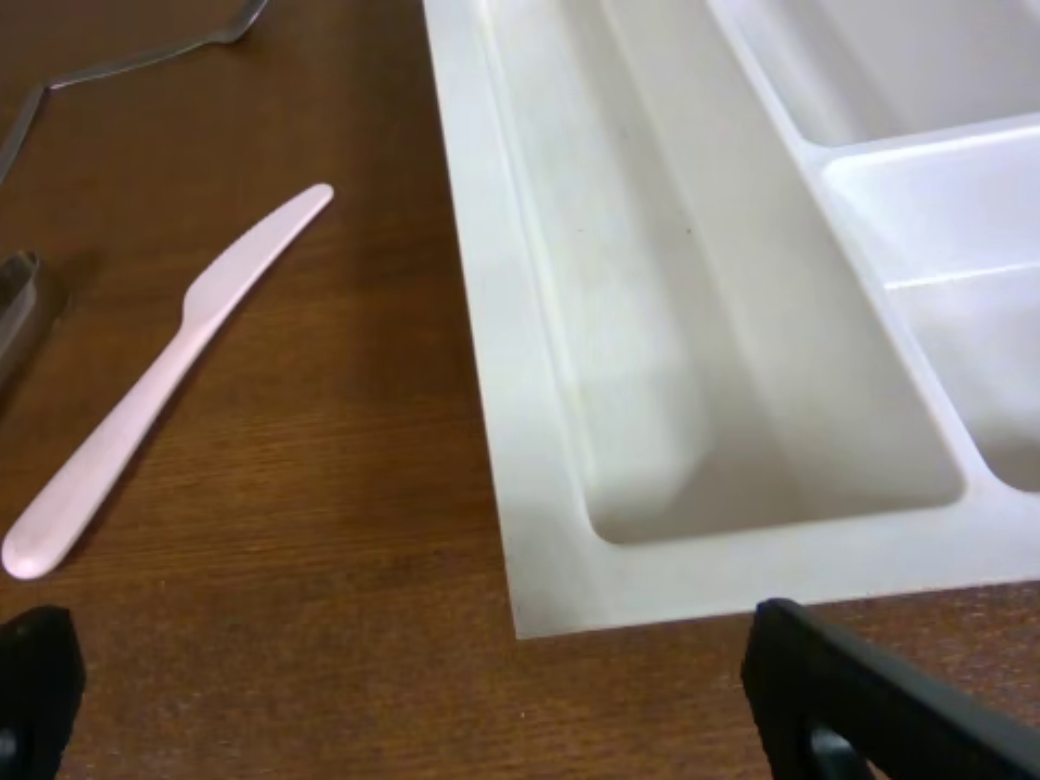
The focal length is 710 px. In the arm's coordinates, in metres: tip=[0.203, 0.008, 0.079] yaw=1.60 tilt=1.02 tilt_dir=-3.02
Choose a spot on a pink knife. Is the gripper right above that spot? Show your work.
Pink knife: at (57, 516)
Going straight down, the gripper lands at: (473, 726)
Offset right in the image ≈ -0.127 m
Offset up in the image ≈ 0.061 m
Image right, in the arm's axes = (cos(yaw), sin(yaw)) = (cos(1.60), sin(1.60)) = (-0.029, 1.000)
Image up, in the arm's axes = (-sin(yaw), cos(yaw)) = (-1.000, -0.029)
Move = offset right × image right + offset up × image up = -0.127 × (-0.029, 1.000) + 0.061 × (-1.000, -0.029) = (-0.057, -0.129) m
New position = tip + move = (0.203, 0.008) + (-0.057, -0.129) = (0.146, -0.121) m
Distance to move = √((-0.057)² + (-0.129)²) = 0.141 m
Lined up (within 0.02 m)? 0.141 ≥ 0.02, so no
